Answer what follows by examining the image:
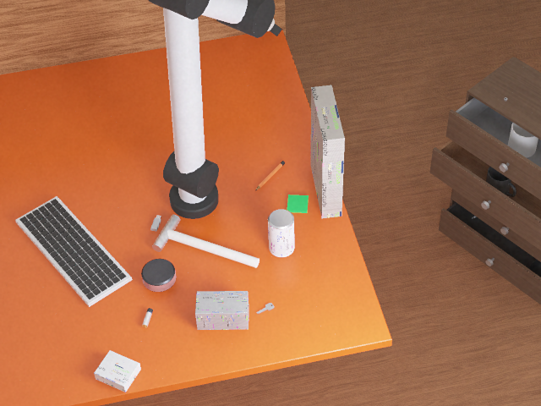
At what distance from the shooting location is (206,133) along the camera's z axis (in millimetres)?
3054

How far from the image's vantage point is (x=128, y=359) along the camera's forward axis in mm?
2534

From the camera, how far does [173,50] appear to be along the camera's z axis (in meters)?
2.469

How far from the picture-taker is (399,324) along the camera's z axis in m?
3.612

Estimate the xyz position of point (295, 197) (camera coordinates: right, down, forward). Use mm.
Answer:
(67, -15, 2876)

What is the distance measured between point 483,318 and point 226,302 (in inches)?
52.43

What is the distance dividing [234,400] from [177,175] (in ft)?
3.220

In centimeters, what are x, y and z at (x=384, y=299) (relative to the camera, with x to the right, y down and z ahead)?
(39.0, 32.9, 368.1)

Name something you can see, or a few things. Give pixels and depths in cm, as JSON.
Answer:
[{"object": "box", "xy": [222, 310], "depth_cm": 256.7}, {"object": "can", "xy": [281, 233], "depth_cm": 267.6}]

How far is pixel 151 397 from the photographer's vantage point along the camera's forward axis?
3452 mm

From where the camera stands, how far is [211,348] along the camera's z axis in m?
2.582

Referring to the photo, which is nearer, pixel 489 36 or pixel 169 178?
pixel 169 178

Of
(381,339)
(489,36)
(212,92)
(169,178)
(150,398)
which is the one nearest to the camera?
(381,339)

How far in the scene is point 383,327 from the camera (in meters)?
2.608

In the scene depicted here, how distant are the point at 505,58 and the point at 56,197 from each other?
2282mm

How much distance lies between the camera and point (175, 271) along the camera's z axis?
2.705 m

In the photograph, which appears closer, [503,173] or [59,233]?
[59,233]

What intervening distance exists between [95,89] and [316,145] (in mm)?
787
